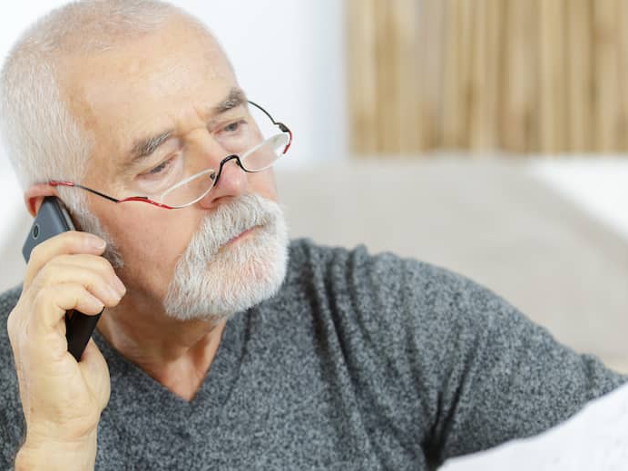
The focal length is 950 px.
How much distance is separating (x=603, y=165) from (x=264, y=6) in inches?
45.1

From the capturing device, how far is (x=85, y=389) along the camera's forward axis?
3.00 ft

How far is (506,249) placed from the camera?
185 cm

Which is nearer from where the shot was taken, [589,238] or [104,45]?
[104,45]

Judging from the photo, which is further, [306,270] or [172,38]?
[306,270]

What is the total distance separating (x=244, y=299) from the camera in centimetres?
99

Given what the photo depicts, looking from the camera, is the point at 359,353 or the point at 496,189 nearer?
the point at 359,353

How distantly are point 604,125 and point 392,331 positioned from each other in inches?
68.2

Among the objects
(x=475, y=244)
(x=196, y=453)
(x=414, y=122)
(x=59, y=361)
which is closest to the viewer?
(x=59, y=361)

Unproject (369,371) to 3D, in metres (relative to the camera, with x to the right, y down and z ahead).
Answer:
(0.06, 0.16, 1.11)

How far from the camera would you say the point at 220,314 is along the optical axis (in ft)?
3.27

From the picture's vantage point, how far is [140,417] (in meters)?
1.07

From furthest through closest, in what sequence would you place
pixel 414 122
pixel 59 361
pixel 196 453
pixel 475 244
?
pixel 414 122
pixel 475 244
pixel 196 453
pixel 59 361

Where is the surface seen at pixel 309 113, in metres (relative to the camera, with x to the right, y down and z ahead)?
(-0.01, -0.35, 2.76)

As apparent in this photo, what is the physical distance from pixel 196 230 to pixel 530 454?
452mm

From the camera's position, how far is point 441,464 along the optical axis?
120 centimetres

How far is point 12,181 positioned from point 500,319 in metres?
1.27

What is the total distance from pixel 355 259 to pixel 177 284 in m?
0.27

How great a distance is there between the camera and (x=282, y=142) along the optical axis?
3.32 feet

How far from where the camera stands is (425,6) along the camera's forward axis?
8.74 ft

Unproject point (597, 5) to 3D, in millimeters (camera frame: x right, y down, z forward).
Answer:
(770, -624, 2622)

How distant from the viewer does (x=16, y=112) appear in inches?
42.6

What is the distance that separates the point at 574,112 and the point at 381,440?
174cm
